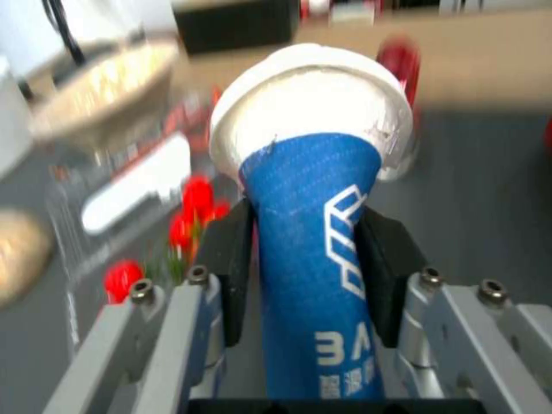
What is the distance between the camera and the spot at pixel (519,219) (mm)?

260 millimeters

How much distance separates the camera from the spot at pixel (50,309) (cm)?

30.3 centimeters

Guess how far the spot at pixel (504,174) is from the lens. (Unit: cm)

29.5 centimeters

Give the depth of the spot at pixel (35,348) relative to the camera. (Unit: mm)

275 millimeters

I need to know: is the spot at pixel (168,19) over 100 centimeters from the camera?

no

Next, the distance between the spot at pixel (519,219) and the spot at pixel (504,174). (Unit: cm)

5.2 centimeters

